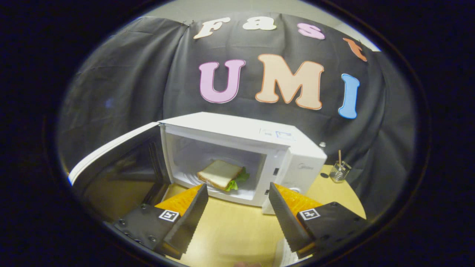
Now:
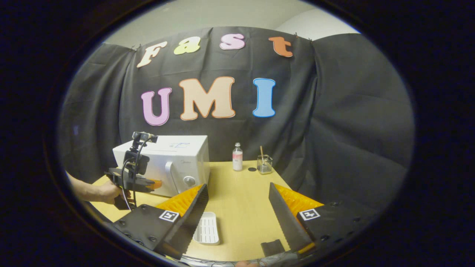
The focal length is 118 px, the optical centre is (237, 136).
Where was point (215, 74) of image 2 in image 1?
[301, 57]
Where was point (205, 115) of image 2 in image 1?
[287, 100]
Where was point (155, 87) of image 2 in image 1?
[221, 58]
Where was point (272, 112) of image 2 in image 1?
[354, 115]
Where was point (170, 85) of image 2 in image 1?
[243, 58]
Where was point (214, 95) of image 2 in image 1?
[302, 79]
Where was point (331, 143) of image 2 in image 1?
[390, 160]
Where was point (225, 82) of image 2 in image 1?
[314, 68]
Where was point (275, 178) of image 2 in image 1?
[345, 188]
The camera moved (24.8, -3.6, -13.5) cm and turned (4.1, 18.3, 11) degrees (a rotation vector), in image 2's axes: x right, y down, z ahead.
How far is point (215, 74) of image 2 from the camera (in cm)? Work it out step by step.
In image 1: (301, 57)
Lens distortion: too large to triangulate
Depth ≈ 68.5 cm
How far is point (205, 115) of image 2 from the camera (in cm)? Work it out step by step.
In image 1: (287, 100)
Lens distortion: too large to triangulate
Depth ≈ 75.2 cm
